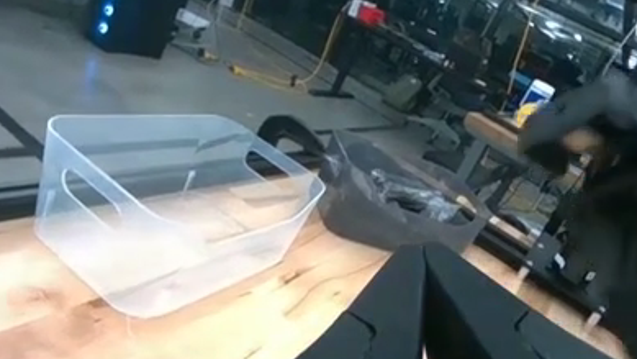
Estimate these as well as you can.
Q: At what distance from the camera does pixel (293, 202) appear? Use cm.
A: Estimated at 62.4 cm.
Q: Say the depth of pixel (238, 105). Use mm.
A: 3626 mm, roughly.
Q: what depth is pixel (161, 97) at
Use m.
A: 3.217 m or so.
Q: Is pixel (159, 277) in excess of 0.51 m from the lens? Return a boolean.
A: False
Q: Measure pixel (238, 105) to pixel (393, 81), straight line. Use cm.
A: Around 144.8 cm, point to point.
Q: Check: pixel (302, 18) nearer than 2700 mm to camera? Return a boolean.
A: False
